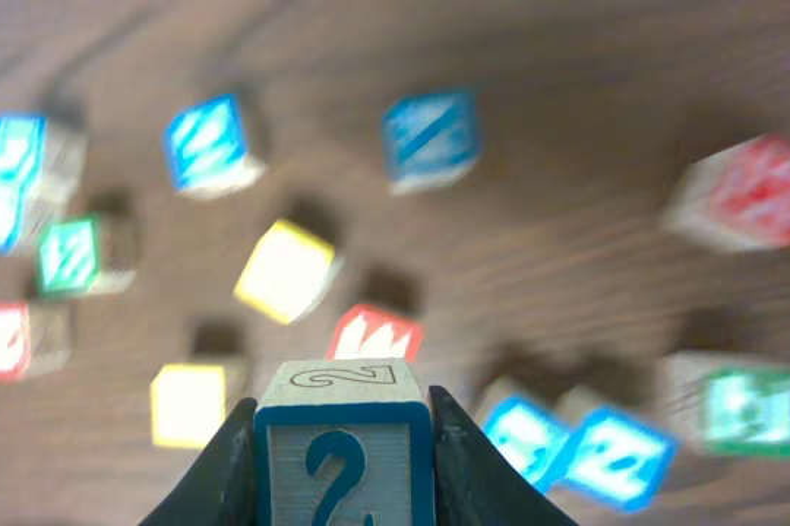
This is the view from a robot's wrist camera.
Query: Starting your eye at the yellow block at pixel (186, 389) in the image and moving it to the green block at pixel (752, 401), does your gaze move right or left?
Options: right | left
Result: right
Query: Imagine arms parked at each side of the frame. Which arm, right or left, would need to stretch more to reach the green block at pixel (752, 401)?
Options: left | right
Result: left
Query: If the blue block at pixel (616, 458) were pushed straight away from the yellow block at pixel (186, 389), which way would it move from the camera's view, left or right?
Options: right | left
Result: right
